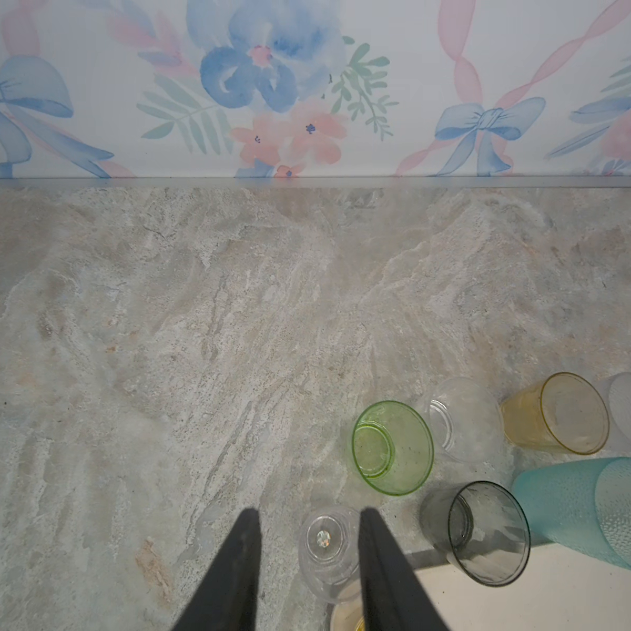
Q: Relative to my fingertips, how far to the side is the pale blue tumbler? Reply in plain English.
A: The TCP must translate sideways to align with the pale blue tumbler, by 0.230 meters right.
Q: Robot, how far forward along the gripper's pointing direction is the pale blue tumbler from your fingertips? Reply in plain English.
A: The approach-axis offset between the TCP and the pale blue tumbler is 0.126 meters.
